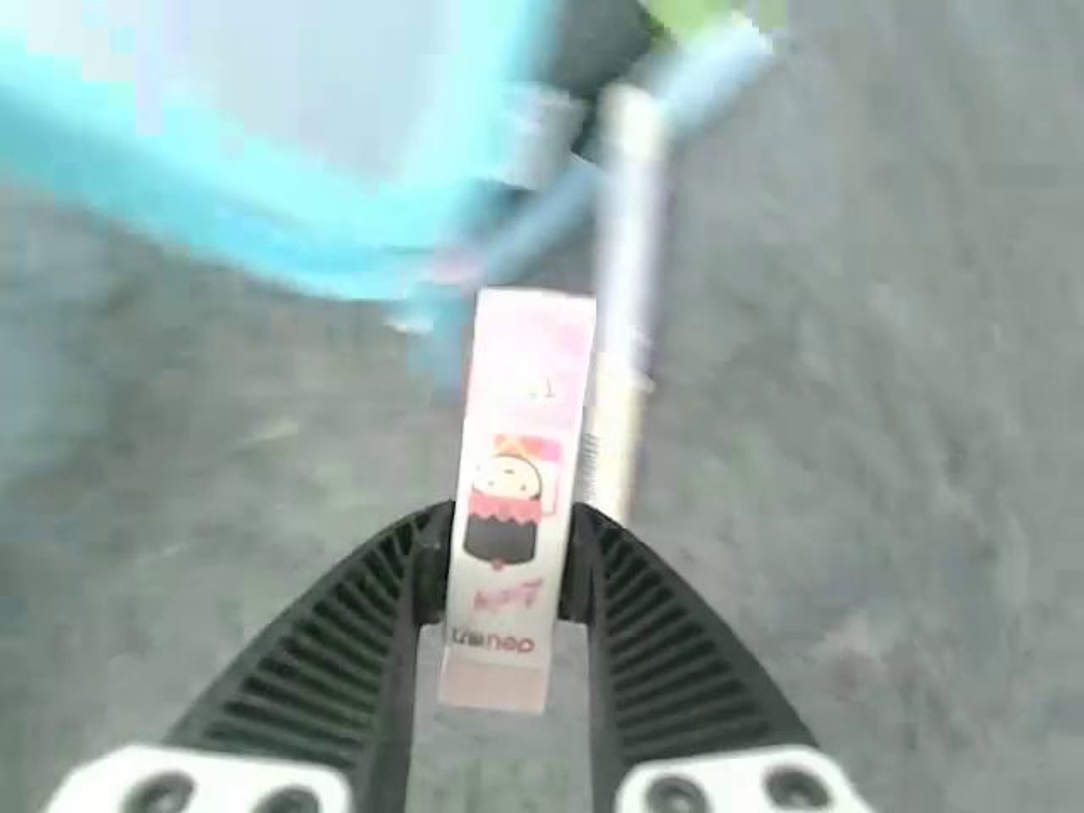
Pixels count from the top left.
1. Let me know the length of the pink-and-white block. Measure in cm. Format: JSON
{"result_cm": 6.7}
2. How wide must the gripper open to fit around the pink-and-white block in cm? Format: JSON
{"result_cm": 1.7}
3. distance camera the pink-and-white block
Measure in cm. Format: JSON
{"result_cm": 11.6}
